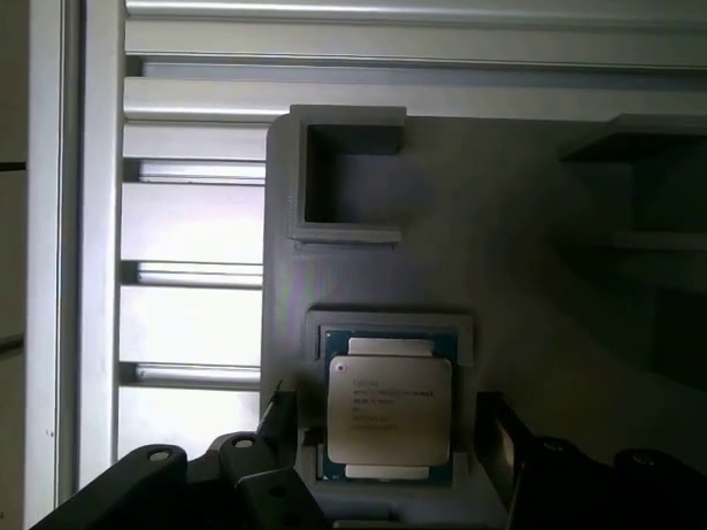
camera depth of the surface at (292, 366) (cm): 16.7
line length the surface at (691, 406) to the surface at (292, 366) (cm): 14.9
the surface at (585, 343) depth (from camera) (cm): 16.7
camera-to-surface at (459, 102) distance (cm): 17.0
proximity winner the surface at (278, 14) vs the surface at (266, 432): surface at (266, 432)
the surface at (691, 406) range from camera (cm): 16.8
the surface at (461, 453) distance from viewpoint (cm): 15.7
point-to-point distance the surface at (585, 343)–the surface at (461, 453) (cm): 6.2
